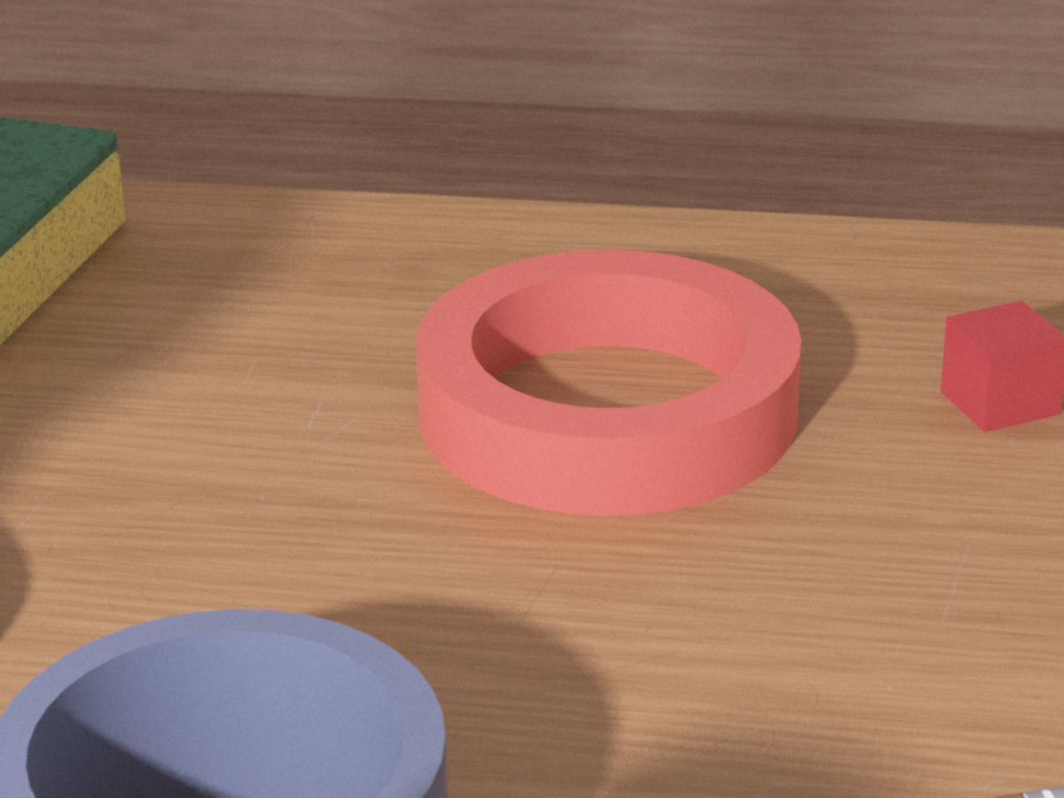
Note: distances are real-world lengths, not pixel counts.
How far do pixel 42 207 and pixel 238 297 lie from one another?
0.065 meters

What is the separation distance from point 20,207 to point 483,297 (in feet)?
0.477

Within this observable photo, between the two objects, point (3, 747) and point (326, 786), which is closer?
point (3, 747)

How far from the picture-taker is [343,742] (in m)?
0.562

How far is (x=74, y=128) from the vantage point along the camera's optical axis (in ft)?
2.698

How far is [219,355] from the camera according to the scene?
0.761m

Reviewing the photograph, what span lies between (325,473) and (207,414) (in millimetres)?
48

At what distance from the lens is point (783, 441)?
2.317 ft

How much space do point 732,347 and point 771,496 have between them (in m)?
0.059

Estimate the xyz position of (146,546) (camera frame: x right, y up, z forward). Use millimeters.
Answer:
(-100, -38, 675)

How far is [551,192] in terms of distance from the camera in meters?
2.945

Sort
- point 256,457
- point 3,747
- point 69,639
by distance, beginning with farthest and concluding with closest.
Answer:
point 256,457 > point 69,639 > point 3,747

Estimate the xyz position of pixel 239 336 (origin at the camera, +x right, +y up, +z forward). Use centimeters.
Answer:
(-8.7, 1.9, 77.1)

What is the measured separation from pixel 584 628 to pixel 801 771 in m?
0.075

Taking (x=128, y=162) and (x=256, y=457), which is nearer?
(x=256, y=457)

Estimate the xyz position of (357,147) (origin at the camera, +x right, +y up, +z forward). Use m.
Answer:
(-0.205, 0.296, 3.056)

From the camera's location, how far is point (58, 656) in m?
0.634

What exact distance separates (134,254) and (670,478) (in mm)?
222

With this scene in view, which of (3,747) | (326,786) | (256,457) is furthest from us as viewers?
(256,457)

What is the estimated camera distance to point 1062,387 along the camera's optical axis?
0.721 meters

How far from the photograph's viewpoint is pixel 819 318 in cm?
77.5

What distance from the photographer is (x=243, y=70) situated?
318.6cm

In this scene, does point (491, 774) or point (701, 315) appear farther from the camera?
point (701, 315)
